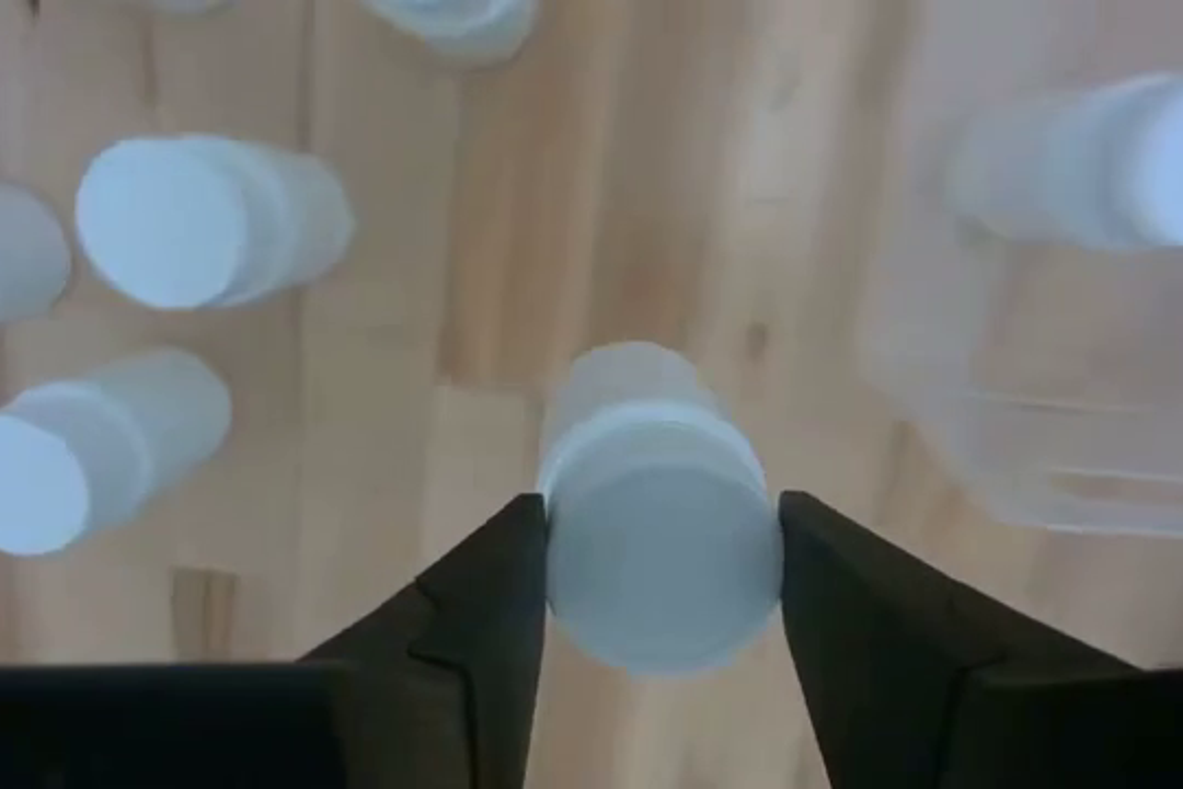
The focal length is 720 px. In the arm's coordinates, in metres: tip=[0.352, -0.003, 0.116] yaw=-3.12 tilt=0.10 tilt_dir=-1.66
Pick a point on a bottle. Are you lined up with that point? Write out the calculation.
Bottle: at (656, 522)
Where the gripper would land: (662, 519)
Error right in the image ≈ -0.002 m
Error up in the image ≈ 0.004 m
Image right, in the arm's axes = (cos(yaw), sin(yaw)) = (cos(-3.12), sin(-3.12)) = (-1.000, -0.022)
Image up, in the arm's axes = (-sin(yaw), cos(yaw)) = (0.022, -1.000)
Move = error right × image right + error up × image up = -0.002 × (-1.000, -0.022) + 0.004 × (0.022, -1.000) = (0.002, -0.004) m
Target = tip + move = (0.352, -0.003) + (0.002, -0.004) = (0.354, -0.007) m
Distance to move = √(0.002² + (-0.004)²) = 0.004 m
Lined up (within 0.02 m)? 0.004 < 0.02, so yes
